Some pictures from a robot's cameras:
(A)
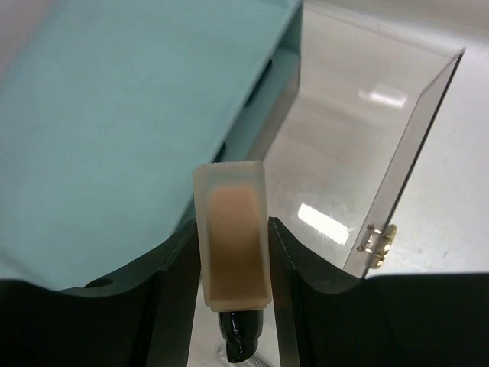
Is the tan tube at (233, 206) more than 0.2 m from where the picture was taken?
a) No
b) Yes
a
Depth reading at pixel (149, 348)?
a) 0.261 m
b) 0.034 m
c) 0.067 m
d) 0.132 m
c
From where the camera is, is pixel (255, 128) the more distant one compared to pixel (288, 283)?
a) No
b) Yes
b
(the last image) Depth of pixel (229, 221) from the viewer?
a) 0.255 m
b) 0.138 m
b
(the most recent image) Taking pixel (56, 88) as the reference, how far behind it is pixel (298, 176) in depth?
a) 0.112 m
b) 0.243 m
a
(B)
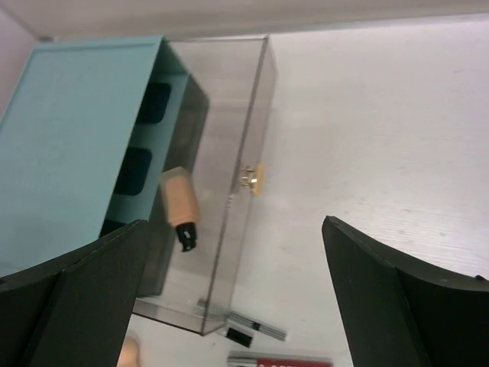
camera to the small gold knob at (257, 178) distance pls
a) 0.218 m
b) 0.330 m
b
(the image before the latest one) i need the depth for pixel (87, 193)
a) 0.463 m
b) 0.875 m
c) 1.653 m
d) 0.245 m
d
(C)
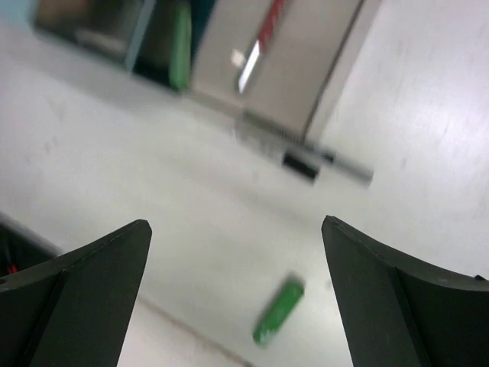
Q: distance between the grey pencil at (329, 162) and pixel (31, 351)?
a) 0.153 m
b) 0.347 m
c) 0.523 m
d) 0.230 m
d
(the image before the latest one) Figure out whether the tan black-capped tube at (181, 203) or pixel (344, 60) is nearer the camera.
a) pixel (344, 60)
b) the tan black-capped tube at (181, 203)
b
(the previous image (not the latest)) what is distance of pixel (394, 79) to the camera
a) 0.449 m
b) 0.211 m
a
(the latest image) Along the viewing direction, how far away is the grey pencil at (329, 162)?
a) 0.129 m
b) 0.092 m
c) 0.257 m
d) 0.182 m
c
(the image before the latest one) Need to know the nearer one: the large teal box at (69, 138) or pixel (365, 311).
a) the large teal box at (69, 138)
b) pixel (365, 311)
b
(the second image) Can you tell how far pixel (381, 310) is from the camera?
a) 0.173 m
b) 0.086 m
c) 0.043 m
b
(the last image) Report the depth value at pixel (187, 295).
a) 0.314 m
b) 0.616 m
a
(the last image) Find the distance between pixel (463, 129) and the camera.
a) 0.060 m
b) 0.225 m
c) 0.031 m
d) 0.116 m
b
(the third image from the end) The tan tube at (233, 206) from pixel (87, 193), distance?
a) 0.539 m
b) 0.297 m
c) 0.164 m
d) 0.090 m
c
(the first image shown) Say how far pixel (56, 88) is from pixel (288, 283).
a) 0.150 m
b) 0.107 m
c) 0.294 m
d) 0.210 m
c
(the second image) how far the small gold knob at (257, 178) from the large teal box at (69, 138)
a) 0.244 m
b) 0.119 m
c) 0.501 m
a
